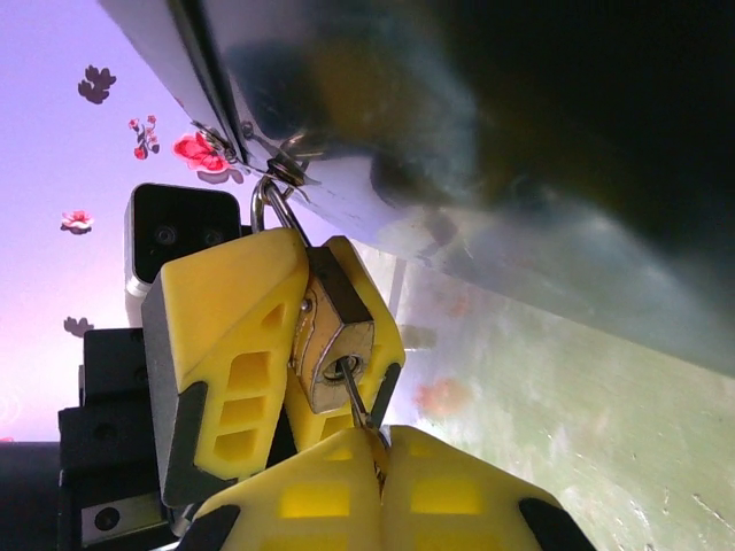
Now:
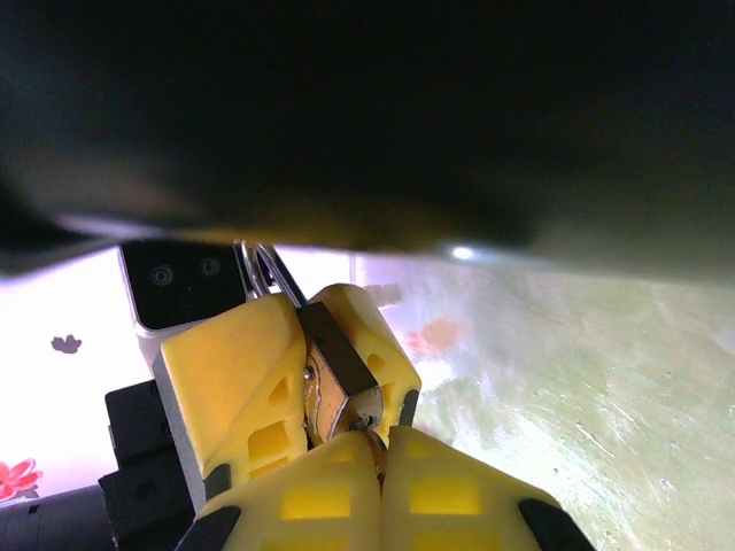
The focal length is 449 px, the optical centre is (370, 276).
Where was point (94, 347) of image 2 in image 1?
hidden
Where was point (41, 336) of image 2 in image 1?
[55, 313]
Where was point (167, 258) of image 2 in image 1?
hidden
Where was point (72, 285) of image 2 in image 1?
[99, 268]
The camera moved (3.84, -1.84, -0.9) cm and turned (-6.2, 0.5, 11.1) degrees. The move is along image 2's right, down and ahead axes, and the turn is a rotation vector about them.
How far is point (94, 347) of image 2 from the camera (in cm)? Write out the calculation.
In image 1: hidden, so can't triangulate
Depth by eye ≈ 71.9 cm
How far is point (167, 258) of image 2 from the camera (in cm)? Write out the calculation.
In image 1: hidden, so can't triangulate
Depth by eye ≈ 17.1 cm
